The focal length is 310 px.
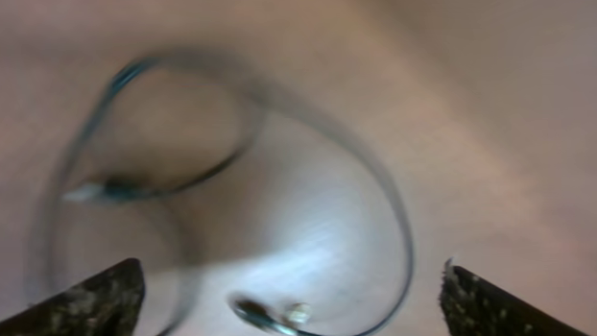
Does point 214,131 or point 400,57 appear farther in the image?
point 400,57

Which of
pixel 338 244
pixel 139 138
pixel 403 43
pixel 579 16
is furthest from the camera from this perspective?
pixel 579 16

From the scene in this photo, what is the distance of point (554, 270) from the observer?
0.268 m

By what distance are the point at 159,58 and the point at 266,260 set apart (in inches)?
5.76

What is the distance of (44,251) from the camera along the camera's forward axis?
0.573ft

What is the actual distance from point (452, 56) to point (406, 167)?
3.93 inches

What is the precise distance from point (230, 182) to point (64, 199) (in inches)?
3.74

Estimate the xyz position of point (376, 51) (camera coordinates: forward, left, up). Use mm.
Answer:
(233, -58, 87)

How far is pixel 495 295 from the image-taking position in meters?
0.073

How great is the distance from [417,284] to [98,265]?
0.709ft

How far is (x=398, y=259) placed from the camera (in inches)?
9.07

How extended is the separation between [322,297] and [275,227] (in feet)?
0.193

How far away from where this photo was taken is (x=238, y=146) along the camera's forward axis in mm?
204

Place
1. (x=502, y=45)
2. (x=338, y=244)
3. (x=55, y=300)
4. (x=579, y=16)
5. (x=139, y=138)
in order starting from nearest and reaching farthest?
(x=55, y=300), (x=139, y=138), (x=338, y=244), (x=502, y=45), (x=579, y=16)

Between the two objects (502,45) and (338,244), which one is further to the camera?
(502,45)

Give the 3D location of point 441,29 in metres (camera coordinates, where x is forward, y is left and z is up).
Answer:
(0.247, -0.113, 0.110)

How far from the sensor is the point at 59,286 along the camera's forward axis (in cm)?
17.6

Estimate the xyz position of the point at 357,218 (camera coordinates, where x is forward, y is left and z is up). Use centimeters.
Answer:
(22.3, -4.2, -3.6)

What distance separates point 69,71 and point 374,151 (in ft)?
0.662

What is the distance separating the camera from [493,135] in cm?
25.7

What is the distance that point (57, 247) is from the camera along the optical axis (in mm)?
176

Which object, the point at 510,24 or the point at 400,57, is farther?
the point at 510,24

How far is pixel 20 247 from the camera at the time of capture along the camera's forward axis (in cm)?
17.2
